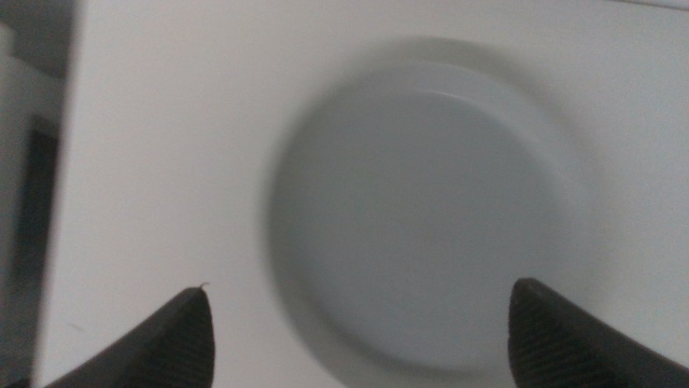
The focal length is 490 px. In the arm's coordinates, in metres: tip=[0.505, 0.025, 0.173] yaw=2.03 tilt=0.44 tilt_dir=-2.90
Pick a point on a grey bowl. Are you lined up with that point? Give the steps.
Grey bowl: at (424, 216)
Going straight down, the gripper lands at: (325, 268)
Error right in the picture ≈ 0.059 m
Error up in the picture ≈ 0.029 m
Picture right, in the arm's axes = (cos(yaw), sin(yaw)) = (cos(2.03), sin(2.03)) = (-0.443, 0.896)
Picture up, in the arm's axes = (-sin(yaw), cos(yaw)) = (-0.896, -0.443)
Move = error right × picture right + error up × picture up = 0.059 × (-0.443, 0.896) + 0.029 × (-0.896, -0.443) = (-0.052, 0.040) m
Target = tip + move = (0.505, 0.025) + (-0.052, 0.040) = (0.453, 0.065) m
Length of the move = √((-0.052)² + 0.040²) = 0.066 m
Lined up (within 0.02 m)? 0.066 ≥ 0.02, so no
